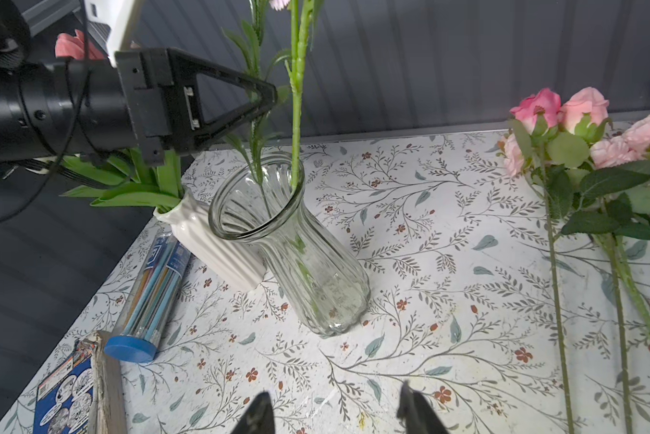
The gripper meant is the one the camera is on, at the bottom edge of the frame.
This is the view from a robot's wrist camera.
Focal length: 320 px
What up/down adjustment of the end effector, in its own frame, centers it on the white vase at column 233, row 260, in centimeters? down by 16.1
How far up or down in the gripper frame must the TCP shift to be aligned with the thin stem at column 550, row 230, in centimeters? down by 7.4
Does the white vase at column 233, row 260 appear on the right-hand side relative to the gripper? no
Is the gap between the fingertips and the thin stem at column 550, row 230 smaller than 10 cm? no
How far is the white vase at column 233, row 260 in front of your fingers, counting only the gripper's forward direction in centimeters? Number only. 33.2
